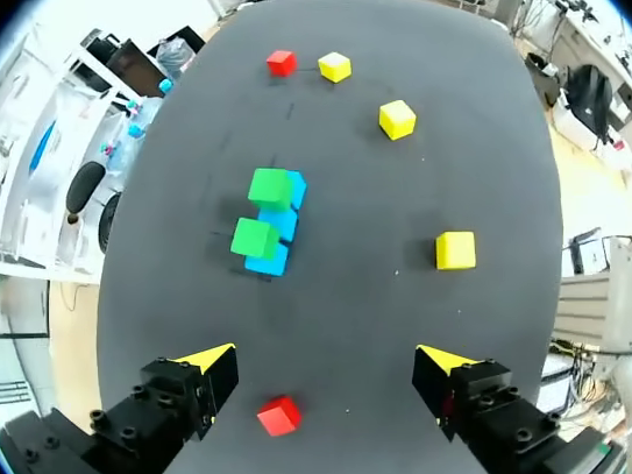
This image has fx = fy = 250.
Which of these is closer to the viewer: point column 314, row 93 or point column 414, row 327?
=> point column 414, row 327
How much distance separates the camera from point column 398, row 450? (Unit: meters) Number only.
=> 0.180
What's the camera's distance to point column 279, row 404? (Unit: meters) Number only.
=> 0.196
